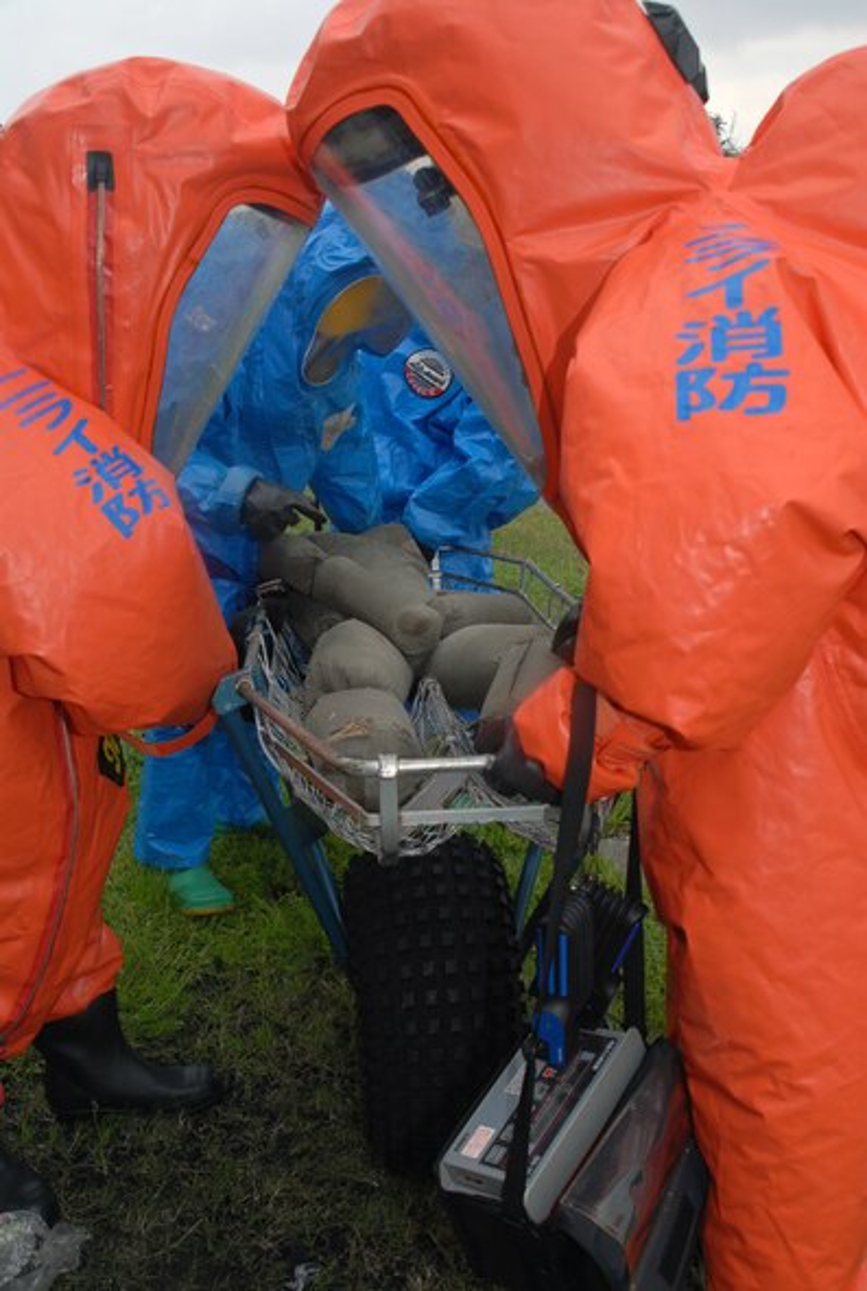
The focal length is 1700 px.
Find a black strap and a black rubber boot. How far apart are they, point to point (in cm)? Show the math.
Black strap: pixel (551, 933), depth: about 218.8 cm
Black rubber boot: pixel (114, 1069), depth: about 286.5 cm
Gap across the image: about 77.0 cm
Depth gap = 286.5 - 218.8 = 67.7 cm
Distance = sqrt(gap across the image^2 + depth gap^2) = sqrt(77.0^2 + 67.7^2) = 102.5 cm
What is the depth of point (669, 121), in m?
2.10
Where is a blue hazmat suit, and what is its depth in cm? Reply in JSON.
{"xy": [215, 503], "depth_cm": 295.7}
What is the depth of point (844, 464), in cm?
191.0
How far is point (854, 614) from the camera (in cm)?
207.9
